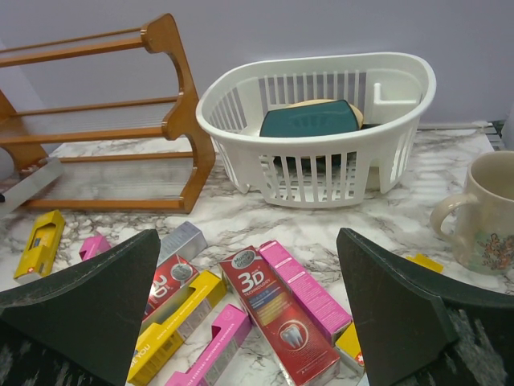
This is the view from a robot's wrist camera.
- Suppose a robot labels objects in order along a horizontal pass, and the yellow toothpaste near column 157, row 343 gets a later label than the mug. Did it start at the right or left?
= right
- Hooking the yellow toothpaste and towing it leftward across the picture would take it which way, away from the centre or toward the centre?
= away from the centre
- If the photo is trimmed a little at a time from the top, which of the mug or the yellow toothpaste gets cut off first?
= the mug
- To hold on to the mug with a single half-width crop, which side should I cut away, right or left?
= left
